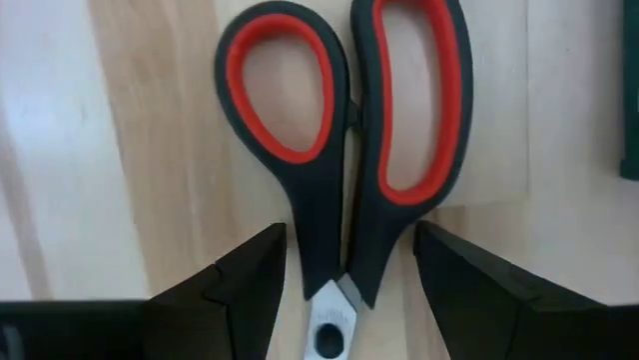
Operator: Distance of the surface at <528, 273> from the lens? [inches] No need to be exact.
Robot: 3 inches
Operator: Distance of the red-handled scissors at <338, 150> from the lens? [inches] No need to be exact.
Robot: 4 inches
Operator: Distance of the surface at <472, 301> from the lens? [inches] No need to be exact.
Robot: 3 inches
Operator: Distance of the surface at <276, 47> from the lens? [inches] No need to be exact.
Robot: 4 inches
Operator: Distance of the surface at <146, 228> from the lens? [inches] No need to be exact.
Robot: 4 inches
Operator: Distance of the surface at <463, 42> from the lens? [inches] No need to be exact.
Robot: 4 inches
